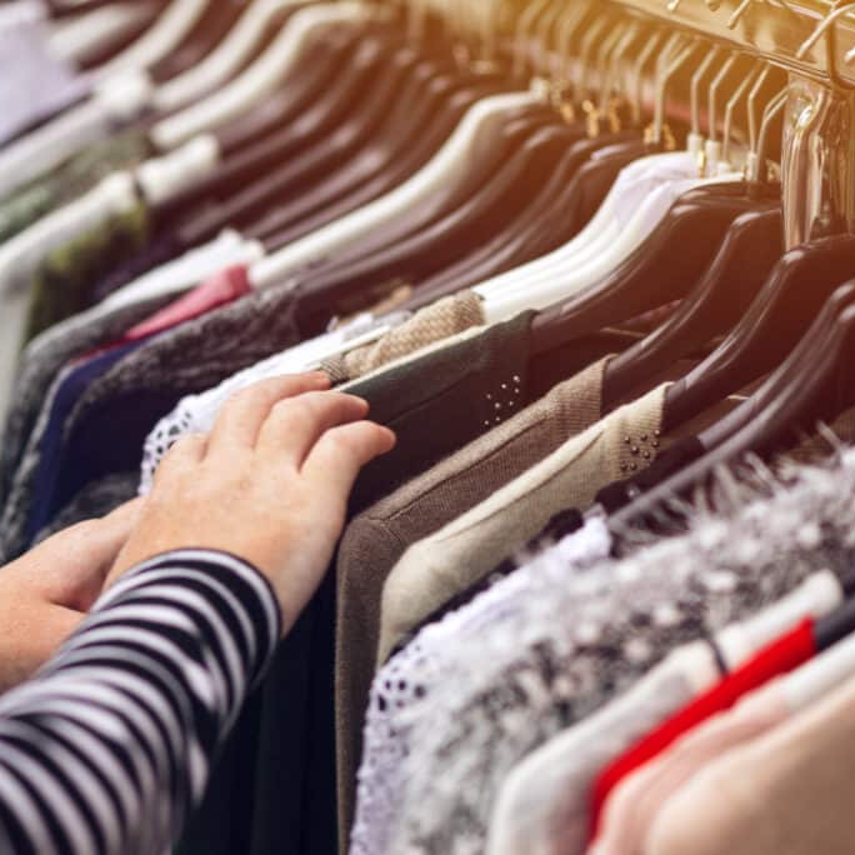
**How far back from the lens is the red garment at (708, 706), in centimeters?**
Approximately 124.5cm.

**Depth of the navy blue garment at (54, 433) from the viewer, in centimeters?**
Close to 176.1cm.

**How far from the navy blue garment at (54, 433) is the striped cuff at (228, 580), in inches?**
Just about 18.8in.

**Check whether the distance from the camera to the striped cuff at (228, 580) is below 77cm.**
nope

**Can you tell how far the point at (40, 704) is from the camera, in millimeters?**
It's about 1245mm away.

